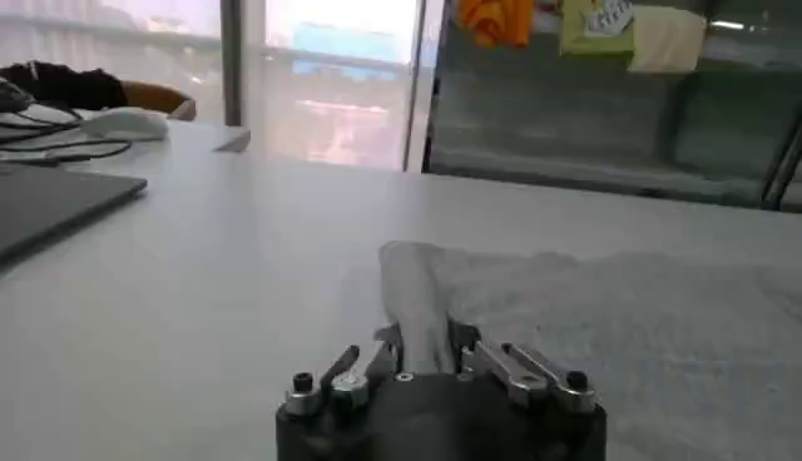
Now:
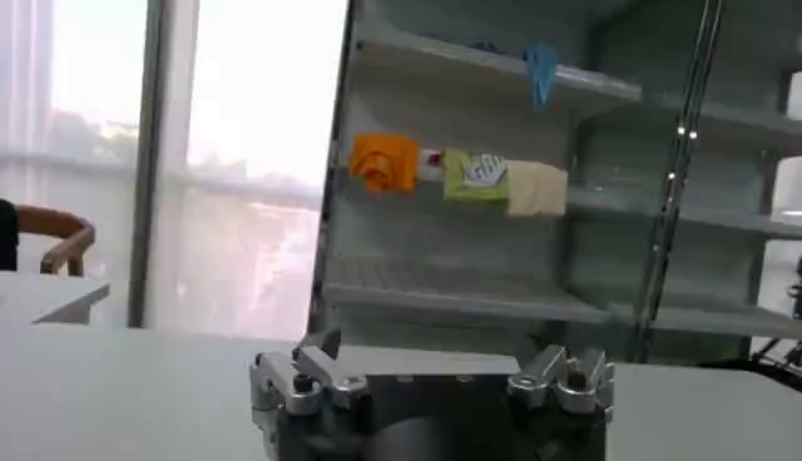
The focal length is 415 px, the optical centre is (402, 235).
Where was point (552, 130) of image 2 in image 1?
out of view
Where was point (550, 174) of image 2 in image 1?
[685, 21]
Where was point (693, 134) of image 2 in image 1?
out of view
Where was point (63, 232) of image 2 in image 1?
[165, 106]
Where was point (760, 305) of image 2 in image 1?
out of view
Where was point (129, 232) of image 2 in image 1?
[221, 107]
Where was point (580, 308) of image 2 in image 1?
[693, 180]
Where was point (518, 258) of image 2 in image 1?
[619, 131]
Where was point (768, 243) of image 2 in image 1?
out of view
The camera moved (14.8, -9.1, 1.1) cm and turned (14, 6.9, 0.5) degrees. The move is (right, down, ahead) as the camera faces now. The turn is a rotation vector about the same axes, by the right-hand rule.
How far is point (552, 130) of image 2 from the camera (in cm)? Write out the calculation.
Match in image 1: out of view, so can't triangulate
Depth by eye ≈ 160.5 cm
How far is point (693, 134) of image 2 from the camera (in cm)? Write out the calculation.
Match in image 1: out of view, so can't triangulate
Depth by eye ≈ 115.7 cm
